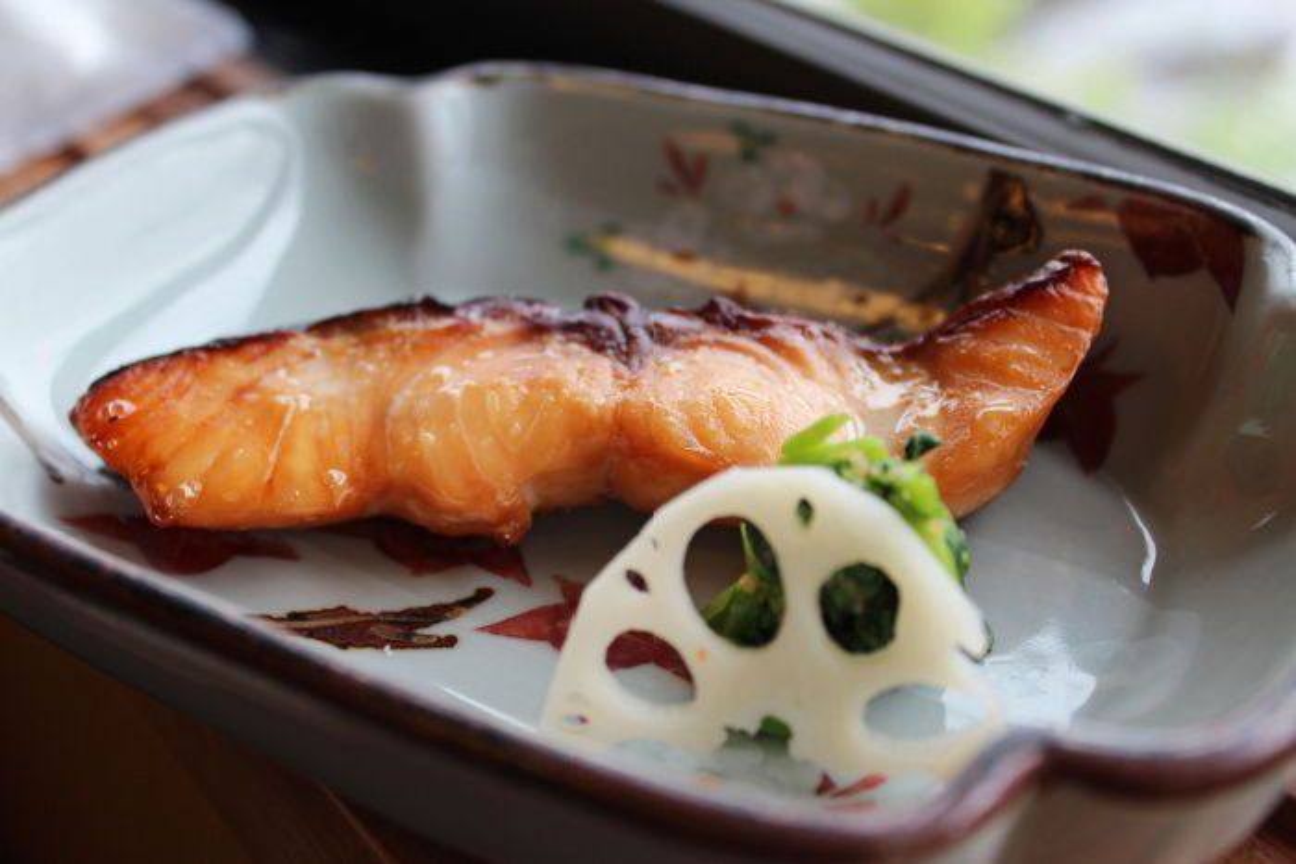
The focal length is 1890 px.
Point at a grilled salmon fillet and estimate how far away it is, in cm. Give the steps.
Pixel: (567, 407)
Edge pixels: (86, 437), (1078, 363)
Size in the image = √((1078 - 86)² + (437 - 363)²) = 995 px
Actual size ≈ 12.0 cm
Depth = focal length · actual size / size in the image = 1890 · 12.0 / 995 = 22.8 cm
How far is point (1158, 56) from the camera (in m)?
0.302
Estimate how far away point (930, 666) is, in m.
0.188
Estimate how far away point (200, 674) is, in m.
0.190
